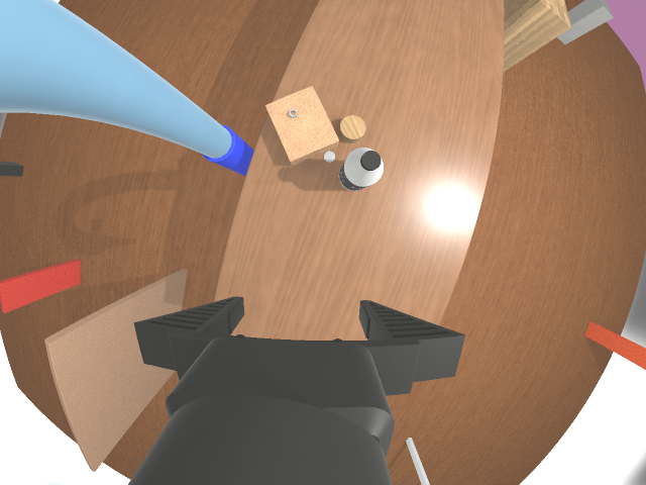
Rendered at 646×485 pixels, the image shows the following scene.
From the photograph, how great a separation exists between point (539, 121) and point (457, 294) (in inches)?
61.46

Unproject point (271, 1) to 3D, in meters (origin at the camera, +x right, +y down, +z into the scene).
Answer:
(-0.374, -1.731, 1.283)

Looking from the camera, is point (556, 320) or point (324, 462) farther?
point (556, 320)

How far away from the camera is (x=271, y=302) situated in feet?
1.988

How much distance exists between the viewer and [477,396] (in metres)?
1.709

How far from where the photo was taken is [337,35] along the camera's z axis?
522 millimetres

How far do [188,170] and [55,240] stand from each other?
1646 mm

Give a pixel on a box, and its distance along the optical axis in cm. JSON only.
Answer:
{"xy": [304, 126], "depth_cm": 50.3}

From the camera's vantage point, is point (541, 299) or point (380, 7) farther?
point (541, 299)

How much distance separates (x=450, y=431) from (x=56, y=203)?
13.560ft

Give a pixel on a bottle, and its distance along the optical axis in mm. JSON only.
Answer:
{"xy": [358, 171], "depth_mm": 408}

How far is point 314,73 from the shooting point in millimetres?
537

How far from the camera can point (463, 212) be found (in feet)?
1.924

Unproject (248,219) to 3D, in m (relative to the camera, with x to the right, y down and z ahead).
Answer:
(-0.170, -0.052, 0.580)

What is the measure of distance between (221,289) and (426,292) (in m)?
0.508

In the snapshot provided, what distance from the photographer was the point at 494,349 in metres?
1.646

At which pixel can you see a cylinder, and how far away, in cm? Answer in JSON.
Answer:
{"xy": [351, 128], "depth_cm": 52.1}

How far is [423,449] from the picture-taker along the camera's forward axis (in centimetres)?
177.8

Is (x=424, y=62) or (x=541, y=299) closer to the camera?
(x=424, y=62)

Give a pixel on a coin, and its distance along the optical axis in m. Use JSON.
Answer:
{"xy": [329, 157], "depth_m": 0.563}

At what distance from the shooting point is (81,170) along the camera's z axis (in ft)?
4.603
